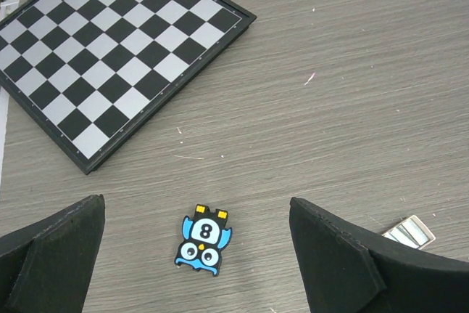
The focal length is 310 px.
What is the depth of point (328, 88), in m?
0.41
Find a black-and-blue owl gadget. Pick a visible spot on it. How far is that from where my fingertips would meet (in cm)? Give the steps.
Where the fingertips would meet: pixel (196, 202), depth ≈ 14.9 cm
Black-and-blue owl gadget: pixel (206, 235), depth ≈ 33.4 cm
Ahead = object depth - fingertip depth = 33.4 - 14.9 = 18.5 cm
Right of the fingertips ≈ 0.8 cm
Down from the fingertips ≈ 5.8 cm
Distance = √(ahead² + right² + down²) = √(18.5² + 0.8² + 5.8²) = 19.4 cm
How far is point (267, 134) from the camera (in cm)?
39.1
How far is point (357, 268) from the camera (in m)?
0.08
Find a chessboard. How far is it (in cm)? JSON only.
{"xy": [96, 51], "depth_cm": 44.2}
